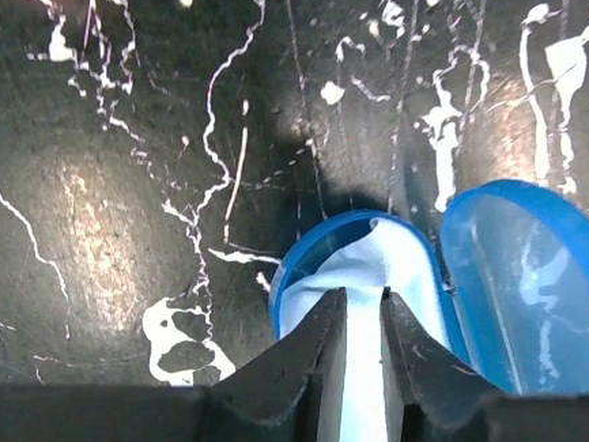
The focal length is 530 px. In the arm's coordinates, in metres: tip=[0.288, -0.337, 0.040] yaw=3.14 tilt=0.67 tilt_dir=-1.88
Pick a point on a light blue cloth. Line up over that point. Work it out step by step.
Light blue cloth: pixel (389, 257)
Where the gripper would land: (350, 286)
Offset right in the image ≈ 0.012 m
Offset up in the image ≈ 0.008 m
Image right, in the arm's axes = (cos(yaw), sin(yaw)) = (cos(3.14), sin(3.14)) = (-1.000, 0.002)
Image up, in the arm's axes = (-sin(yaw), cos(yaw)) = (-0.002, -1.000)
Move = offset right × image right + offset up × image up = 0.012 × (-1.000, 0.002) + 0.008 × (-0.002, -1.000) = (-0.012, -0.008) m
Target = tip + move = (0.288, -0.337) + (-0.012, -0.008) = (0.276, -0.345) m
Length of the move = √((-0.012)² + (-0.008)²) = 0.014 m
Lined up before moving (within 0.02 m)? 0.014 < 0.02, so yes
